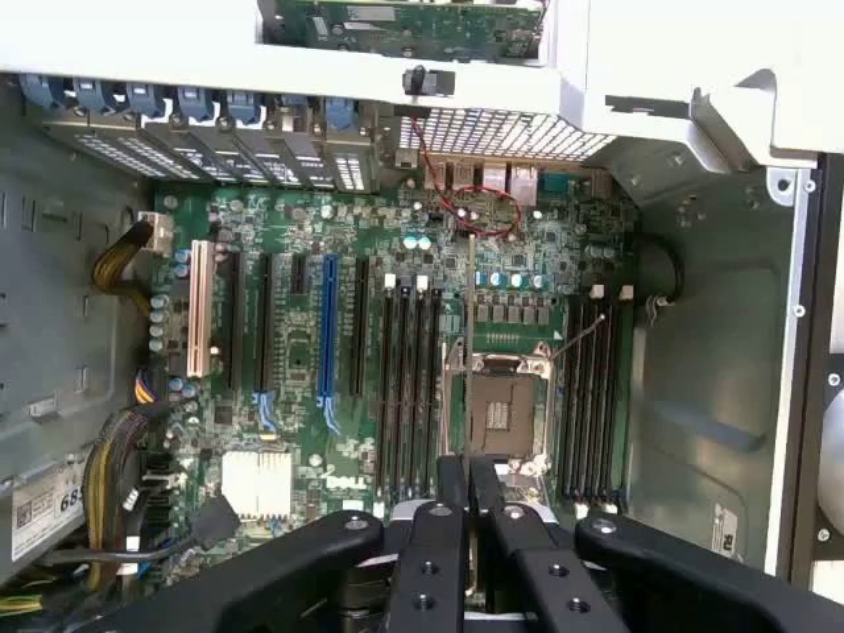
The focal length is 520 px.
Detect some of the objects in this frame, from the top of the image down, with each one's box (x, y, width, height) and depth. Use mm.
- green circuit board: [277, 0, 265, 61], 301 mm
- green circuit board: [156, 185, 478, 397], 331 mm
- black RAM slot: [224, 252, 21, 138], 328 mm
- black RAM slot: [290, 253, 17, 42], 332 mm
- blue expansion slot: [316, 255, 23, 152], 333 mm
- black RAM slot: [255, 255, 21, 137], 332 mm
- black RAM slot: [349, 257, 20, 140], 337 mm
- black RAM slot: [390, 286, 21, 214], 346 mm
- black RAM slot: [421, 289, 21, 208], 341 mm
- black RAM slot: [376, 290, 18, 203], 344 mm
- black RAM slot: [407, 293, 18, 200], 346 mm
- black RAM slot: [560, 297, 23, 201], 355 mm
- black RAM slot: [591, 303, 25, 195], 356 mm
- black RAM slot: [576, 305, 21, 191], 359 mm
- CPU socket: [443, 339, 112, 121], 353 mm

